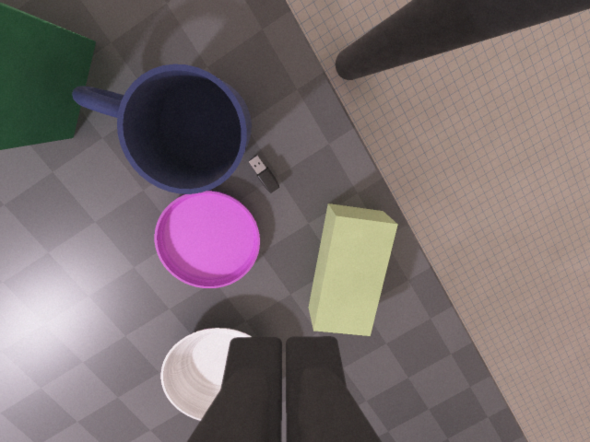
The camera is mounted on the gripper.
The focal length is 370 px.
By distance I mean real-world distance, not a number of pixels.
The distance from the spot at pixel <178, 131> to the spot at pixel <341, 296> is 6.9in.
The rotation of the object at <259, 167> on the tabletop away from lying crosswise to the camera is 56°.
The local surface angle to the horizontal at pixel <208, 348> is 0°.
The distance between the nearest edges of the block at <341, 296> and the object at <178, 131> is 3.1in.
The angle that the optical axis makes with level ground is 72°.
